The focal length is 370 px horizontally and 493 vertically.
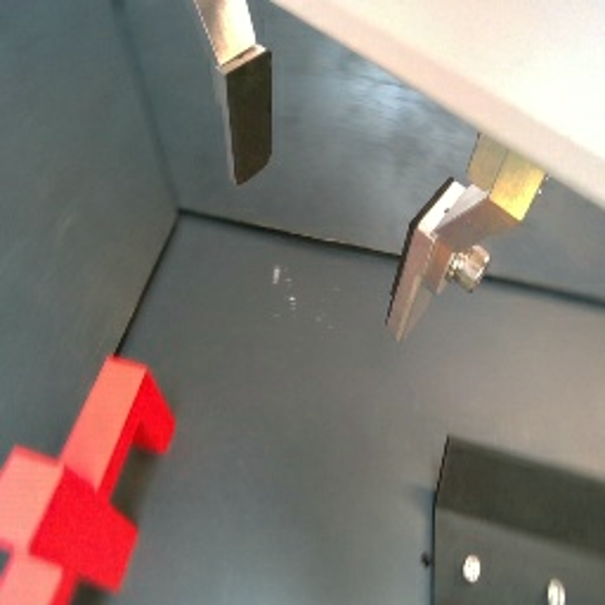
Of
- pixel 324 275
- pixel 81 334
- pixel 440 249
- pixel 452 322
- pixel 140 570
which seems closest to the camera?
pixel 440 249

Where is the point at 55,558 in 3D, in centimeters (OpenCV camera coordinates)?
(-12.0, 9.5, 18.3)

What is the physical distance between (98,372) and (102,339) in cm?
2.2

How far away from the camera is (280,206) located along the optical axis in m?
0.383

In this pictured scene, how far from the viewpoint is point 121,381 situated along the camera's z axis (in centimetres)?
24.1

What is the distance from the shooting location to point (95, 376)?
0.306 meters

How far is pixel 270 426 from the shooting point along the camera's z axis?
0.295 meters

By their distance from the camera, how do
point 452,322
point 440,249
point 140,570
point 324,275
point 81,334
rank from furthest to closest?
point 324,275 → point 452,322 → point 81,334 → point 140,570 → point 440,249

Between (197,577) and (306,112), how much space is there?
31.6 centimetres

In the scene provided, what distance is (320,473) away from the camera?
0.277m

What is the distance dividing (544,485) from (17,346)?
0.375 meters

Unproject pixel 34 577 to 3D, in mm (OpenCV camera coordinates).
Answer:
(-135, 106, 190)

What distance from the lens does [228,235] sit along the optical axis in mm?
395

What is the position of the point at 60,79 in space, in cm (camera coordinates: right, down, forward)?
(-21.4, -15.5, 33.4)

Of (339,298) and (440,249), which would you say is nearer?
(440,249)

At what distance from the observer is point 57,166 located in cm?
31.8

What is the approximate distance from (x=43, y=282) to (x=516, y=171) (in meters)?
0.325

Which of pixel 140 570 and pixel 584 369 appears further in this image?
pixel 584 369

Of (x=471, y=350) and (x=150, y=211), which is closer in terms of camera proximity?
(x=471, y=350)

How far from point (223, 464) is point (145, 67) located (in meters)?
0.323

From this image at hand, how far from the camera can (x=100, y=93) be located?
361 mm

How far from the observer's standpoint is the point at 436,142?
346 millimetres

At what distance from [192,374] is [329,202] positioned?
0.596 ft
